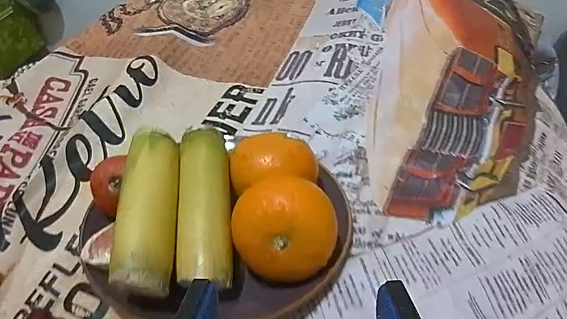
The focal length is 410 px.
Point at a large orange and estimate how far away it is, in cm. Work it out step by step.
Position in the image: (286, 233)
Opposite edges: (284, 175), (284, 282)
Span in pixels = 282 - 175 = 107 px
Physical span ~ 6.3 cm
Distance from the camera = focal length * physical span / span in pixels = 410 * 6.3 / 107 = 24.1 cm
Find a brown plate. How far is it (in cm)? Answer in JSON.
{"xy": [253, 302], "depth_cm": 23.8}
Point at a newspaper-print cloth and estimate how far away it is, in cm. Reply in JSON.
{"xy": [476, 200], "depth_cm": 28.8}
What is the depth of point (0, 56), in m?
1.179
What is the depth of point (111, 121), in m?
0.391
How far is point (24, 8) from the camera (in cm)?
124.3
